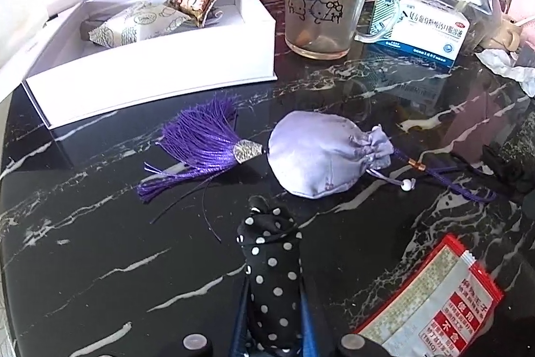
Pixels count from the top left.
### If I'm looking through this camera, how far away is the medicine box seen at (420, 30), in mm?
It's roughly 290 millimetres from the lens.

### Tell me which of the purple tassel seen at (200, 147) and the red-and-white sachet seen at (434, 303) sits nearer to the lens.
Going with the red-and-white sachet.

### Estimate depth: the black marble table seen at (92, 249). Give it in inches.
6.4 inches from the camera.

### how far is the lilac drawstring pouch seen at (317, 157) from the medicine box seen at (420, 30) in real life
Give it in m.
Approximately 0.269 metres.

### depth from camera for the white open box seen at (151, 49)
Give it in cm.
About 20.0 centimetres from the camera.

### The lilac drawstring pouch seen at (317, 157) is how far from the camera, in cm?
About 16.9 centimetres.

